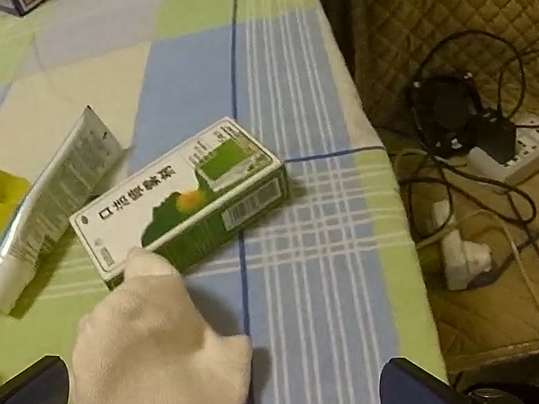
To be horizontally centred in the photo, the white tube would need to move right.
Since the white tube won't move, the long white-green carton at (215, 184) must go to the left in the image to meet it.
